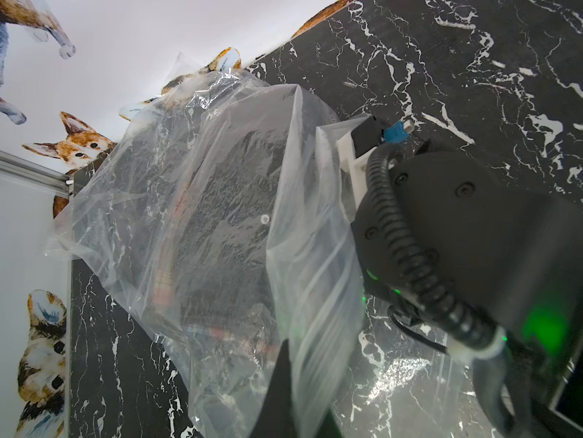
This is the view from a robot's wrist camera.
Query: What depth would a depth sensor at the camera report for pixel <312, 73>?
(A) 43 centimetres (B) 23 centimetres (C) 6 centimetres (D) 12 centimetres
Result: (A) 43 centimetres
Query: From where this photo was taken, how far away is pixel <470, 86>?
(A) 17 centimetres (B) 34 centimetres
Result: (B) 34 centimetres
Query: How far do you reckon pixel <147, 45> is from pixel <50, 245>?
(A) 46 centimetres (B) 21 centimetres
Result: (A) 46 centimetres
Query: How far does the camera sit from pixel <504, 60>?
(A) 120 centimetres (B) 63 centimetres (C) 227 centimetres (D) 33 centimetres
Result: (D) 33 centimetres
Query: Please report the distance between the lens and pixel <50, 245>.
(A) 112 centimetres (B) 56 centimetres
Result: (B) 56 centimetres
